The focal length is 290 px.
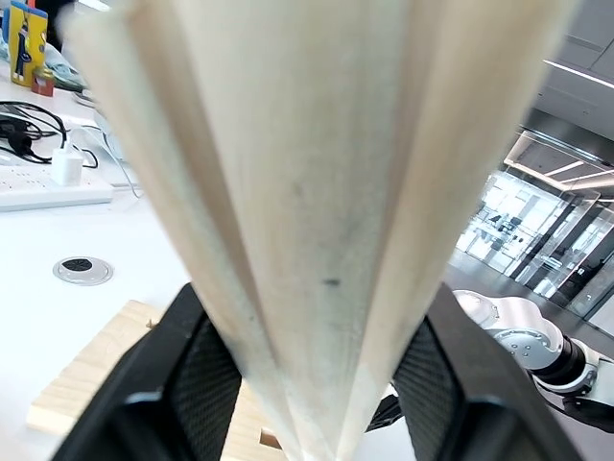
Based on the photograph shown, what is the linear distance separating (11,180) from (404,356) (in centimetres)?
57.8

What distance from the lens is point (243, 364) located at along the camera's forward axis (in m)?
0.071

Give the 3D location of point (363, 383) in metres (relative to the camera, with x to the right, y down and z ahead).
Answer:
(0.012, 0.032, 0.070)

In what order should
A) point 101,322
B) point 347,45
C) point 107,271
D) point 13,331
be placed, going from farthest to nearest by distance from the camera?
1. point 107,271
2. point 101,322
3. point 13,331
4. point 347,45

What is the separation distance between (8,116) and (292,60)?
80.5 cm

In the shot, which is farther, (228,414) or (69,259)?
(69,259)

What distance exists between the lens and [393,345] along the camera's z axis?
6.3cm

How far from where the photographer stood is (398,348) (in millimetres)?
65

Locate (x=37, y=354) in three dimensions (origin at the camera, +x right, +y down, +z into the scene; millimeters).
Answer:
(-246, 92, 257)

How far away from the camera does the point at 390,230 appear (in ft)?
0.157

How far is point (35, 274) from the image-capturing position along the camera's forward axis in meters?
0.327

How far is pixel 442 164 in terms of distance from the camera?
1.66 inches

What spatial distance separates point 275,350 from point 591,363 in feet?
1.393

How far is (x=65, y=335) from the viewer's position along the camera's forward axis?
0.927ft

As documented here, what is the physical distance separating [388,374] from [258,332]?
1.34 inches

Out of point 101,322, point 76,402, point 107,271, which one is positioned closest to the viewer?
point 76,402

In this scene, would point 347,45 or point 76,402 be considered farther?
point 76,402

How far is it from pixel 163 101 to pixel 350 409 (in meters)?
0.077

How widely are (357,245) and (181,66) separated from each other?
0.035 m

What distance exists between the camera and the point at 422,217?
0.151 ft

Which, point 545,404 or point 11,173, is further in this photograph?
point 11,173

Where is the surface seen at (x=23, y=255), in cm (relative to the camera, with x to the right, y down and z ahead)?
(-34.2, 0.4, 34.0)

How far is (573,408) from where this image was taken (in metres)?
0.333
